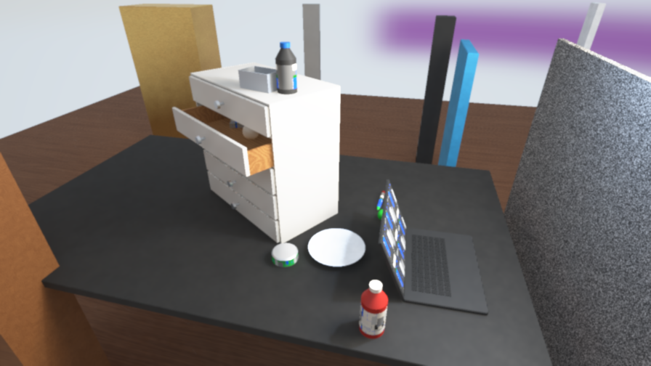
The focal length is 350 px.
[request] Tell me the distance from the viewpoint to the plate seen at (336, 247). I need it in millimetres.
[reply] roughly 1199 mm
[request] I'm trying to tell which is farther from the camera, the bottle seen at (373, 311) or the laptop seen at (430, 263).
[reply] the laptop
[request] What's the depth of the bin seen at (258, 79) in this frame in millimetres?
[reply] roughly 1058 mm
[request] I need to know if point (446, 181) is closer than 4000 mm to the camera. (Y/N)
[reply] Y
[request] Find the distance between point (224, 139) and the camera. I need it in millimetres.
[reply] roughly 1036 mm
